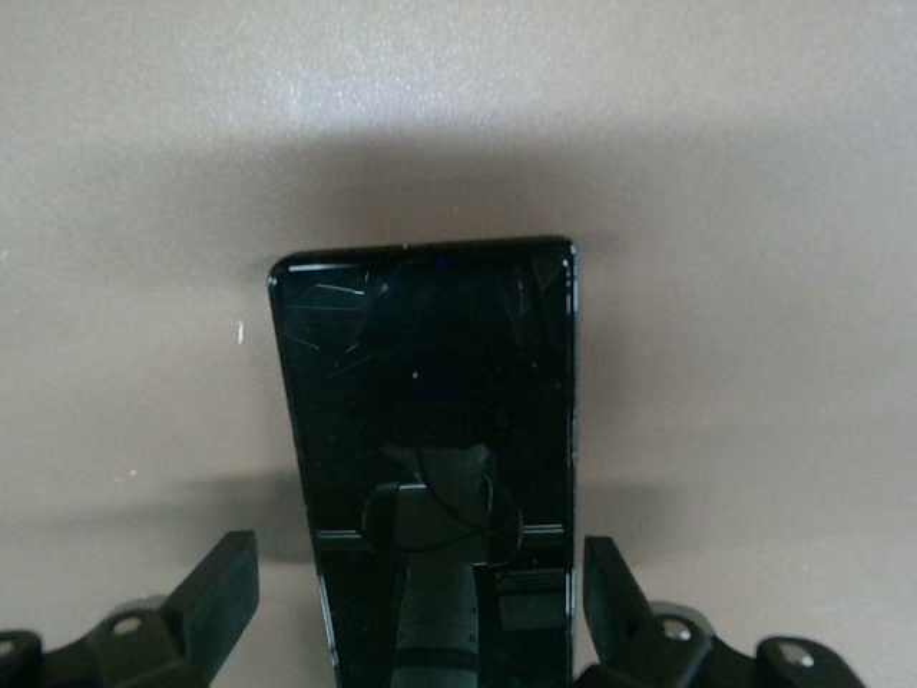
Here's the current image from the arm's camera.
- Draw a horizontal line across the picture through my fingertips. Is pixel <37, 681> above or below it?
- below
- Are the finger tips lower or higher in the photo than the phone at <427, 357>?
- lower
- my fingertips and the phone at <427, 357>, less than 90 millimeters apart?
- yes
